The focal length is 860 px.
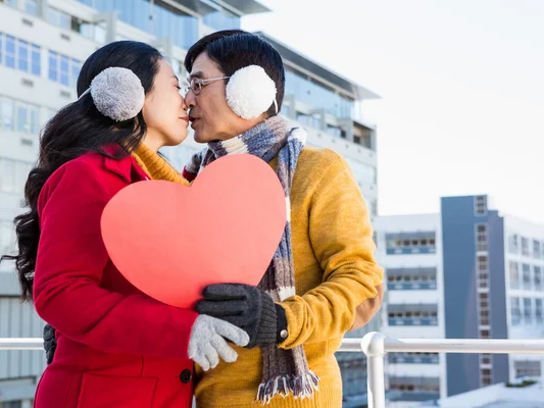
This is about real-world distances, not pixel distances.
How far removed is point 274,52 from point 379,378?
1.00m

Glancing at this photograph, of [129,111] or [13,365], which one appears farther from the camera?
[13,365]

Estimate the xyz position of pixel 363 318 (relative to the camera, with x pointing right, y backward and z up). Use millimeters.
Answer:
(177, -1643, -221)

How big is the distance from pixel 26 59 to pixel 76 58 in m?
2.09

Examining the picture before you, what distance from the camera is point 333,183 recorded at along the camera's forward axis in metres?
1.68

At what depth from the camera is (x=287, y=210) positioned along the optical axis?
5.29 ft

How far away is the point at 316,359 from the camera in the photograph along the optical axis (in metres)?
1.67

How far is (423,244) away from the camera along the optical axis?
59.1m

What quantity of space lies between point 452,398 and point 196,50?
49915 millimetres

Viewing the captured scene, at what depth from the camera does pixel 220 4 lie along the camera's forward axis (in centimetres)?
3547

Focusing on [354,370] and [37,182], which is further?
[354,370]

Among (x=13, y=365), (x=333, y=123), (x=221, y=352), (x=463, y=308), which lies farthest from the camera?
(x=463, y=308)

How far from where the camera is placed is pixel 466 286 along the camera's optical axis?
58.8 m

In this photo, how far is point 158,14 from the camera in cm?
3266

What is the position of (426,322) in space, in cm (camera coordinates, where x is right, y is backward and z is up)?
(1066, -5905, -822)

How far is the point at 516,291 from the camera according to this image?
59241 millimetres

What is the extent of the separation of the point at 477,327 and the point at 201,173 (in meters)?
59.8

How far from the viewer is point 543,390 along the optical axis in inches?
2002

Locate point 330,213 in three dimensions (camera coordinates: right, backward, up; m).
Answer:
(0.11, -1.65, -0.02)

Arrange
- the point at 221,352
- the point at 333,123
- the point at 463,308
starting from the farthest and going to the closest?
the point at 463,308, the point at 333,123, the point at 221,352

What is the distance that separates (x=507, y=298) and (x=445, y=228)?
20.5ft

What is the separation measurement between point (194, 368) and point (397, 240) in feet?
187

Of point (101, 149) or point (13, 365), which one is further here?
point (13, 365)
